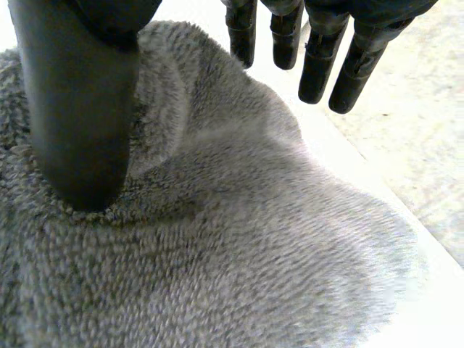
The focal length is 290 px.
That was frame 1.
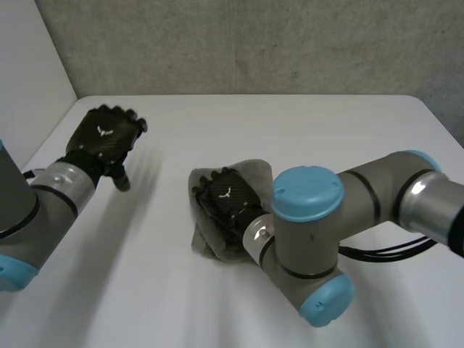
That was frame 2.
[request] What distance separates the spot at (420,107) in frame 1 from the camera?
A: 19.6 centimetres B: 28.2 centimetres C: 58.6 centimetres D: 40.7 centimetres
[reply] C
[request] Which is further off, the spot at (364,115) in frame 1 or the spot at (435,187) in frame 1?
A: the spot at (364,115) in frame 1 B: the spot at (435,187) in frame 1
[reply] A
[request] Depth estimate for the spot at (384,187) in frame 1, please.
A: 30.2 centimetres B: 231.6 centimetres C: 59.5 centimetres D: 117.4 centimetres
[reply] C
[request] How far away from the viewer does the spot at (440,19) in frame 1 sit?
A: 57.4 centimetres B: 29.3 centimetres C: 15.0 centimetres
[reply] A
